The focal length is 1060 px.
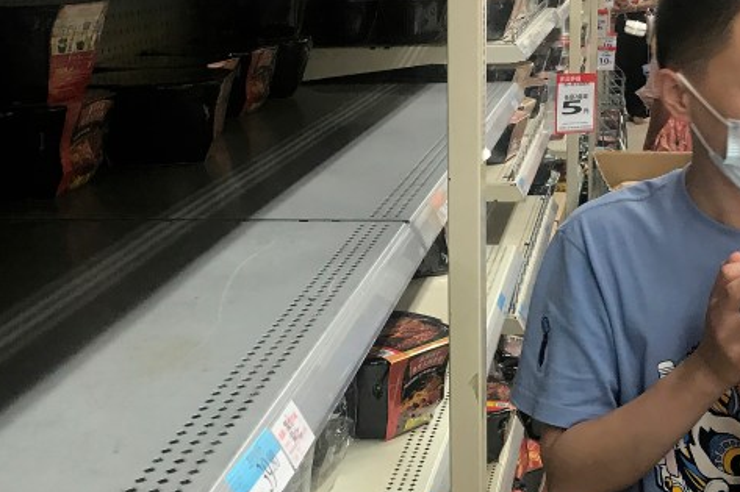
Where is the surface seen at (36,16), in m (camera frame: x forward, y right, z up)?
(1.44, -0.46, 0.32)

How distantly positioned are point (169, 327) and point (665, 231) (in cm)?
67

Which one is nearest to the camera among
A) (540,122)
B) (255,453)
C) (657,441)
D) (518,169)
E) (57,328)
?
(255,453)

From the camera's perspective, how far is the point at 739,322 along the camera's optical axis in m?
1.08

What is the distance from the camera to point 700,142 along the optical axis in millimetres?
1423

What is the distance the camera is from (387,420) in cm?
169

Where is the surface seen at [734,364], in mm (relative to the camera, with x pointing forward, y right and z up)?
(1094, 373, -121)

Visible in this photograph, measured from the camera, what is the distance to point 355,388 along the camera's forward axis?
169 cm

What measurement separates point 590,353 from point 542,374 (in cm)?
7

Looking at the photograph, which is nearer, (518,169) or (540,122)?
(518,169)

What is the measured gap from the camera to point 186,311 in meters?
1.09

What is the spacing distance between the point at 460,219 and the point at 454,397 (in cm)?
24

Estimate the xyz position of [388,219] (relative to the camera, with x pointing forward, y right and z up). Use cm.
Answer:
(141, 2, 4)

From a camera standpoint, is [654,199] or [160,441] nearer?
[160,441]

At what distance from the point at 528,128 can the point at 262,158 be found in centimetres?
149

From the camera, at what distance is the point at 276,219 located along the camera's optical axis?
4.71 feet

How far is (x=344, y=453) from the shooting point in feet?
5.40

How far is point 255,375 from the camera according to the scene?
3.03 feet

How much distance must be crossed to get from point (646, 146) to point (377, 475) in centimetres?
333

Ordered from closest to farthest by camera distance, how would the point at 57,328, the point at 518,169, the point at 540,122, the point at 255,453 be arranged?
the point at 255,453 < the point at 57,328 < the point at 518,169 < the point at 540,122

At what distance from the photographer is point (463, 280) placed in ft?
4.51

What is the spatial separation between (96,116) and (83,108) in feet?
0.19
